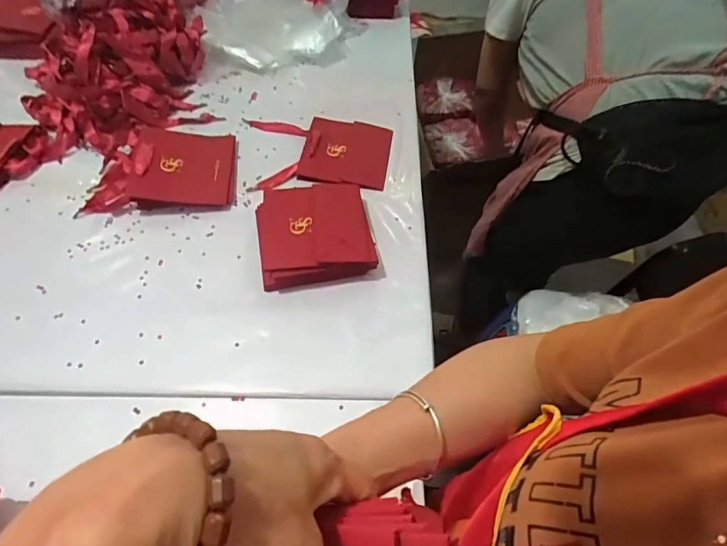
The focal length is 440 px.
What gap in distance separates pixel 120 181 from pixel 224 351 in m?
0.31

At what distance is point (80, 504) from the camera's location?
109mm

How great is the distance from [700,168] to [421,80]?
93.8 centimetres

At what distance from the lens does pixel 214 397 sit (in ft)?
1.71

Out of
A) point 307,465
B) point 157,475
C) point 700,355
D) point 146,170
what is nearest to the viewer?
point 157,475

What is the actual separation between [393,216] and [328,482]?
0.52m

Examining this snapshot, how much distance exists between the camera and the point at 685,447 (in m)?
0.17

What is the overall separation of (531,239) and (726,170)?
0.35m

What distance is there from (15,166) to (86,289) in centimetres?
27.8

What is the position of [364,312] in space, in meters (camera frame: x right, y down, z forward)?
(0.001, 0.052, 0.575)

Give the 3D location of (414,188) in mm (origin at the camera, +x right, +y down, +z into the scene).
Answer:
(79, -131, 681)

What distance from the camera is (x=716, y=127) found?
25.87 inches

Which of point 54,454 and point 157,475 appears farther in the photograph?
point 54,454

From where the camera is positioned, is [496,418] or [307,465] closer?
[307,465]

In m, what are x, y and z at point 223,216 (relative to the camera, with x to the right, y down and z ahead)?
(-0.210, -0.085, 0.658)

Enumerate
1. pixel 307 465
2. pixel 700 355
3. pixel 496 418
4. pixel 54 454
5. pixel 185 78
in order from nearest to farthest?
pixel 307 465 < pixel 700 355 < pixel 496 418 < pixel 54 454 < pixel 185 78

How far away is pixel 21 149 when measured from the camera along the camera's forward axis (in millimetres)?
708

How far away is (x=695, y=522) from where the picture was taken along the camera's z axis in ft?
0.52

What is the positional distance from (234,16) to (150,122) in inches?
9.36

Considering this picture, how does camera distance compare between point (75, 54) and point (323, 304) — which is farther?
point (75, 54)

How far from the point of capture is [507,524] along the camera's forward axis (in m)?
0.21

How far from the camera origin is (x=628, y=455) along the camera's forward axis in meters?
0.19

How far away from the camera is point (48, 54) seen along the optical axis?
2.409 ft
